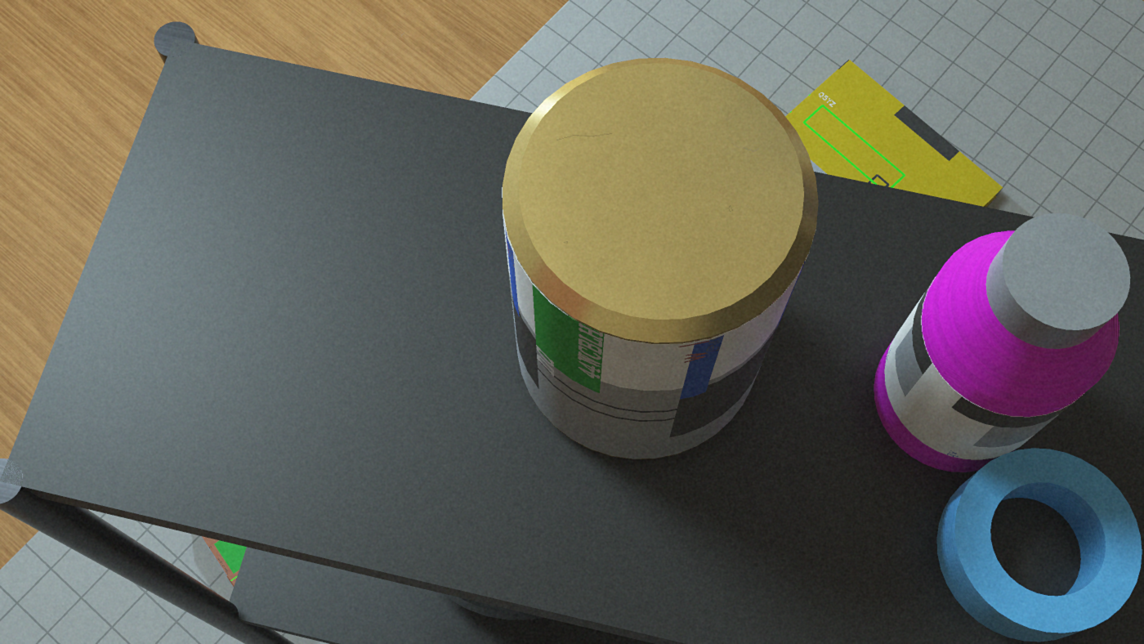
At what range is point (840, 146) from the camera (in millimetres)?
1051

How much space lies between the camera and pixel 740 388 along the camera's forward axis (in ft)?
1.18

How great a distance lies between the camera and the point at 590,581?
0.38m

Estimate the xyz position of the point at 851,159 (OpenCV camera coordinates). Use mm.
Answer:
(222, -129, 1047)

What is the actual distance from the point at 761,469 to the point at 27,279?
1490 mm

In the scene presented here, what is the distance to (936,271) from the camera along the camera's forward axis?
1.367 ft

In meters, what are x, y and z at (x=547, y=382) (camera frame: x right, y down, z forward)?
(-0.007, 0.016, 0.359)

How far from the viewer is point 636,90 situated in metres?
0.31

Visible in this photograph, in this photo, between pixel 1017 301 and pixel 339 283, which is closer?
pixel 1017 301

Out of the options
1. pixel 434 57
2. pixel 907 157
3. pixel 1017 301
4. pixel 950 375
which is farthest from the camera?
pixel 434 57

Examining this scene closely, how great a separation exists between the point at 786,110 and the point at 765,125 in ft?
2.60

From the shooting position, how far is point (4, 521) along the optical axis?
156.7cm

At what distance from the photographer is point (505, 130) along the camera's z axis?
1.424ft

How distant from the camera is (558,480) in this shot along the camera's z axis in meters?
0.39

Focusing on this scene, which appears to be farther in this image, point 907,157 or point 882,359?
point 907,157

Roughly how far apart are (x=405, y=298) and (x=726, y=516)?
120 millimetres

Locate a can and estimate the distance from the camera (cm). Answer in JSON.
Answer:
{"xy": [652, 250], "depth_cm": 29.9}

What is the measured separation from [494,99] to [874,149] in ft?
1.02
